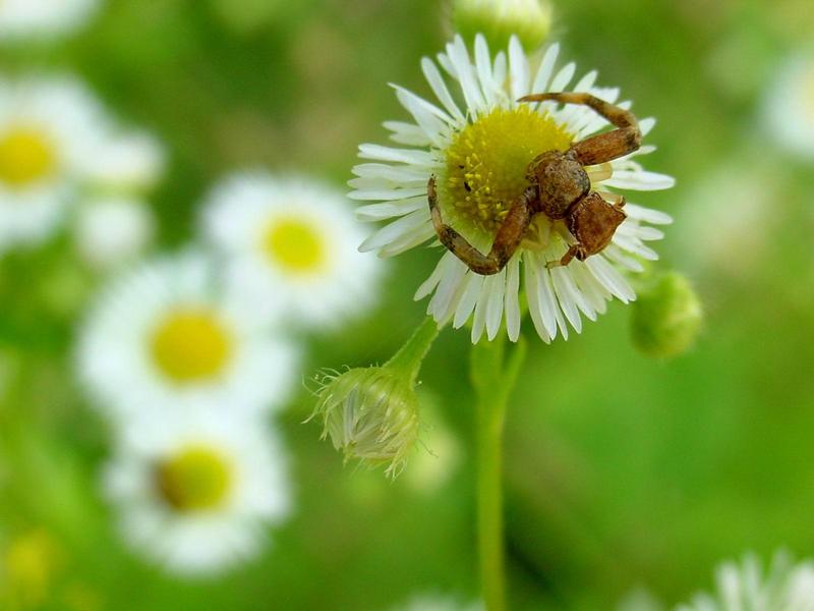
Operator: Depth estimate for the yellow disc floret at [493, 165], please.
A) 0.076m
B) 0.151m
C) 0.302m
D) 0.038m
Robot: A
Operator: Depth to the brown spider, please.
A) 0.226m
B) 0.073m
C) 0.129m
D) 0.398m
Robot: B
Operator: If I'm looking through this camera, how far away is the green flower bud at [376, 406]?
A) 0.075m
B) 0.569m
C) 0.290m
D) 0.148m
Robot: A
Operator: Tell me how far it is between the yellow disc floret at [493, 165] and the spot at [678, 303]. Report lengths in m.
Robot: 0.015m
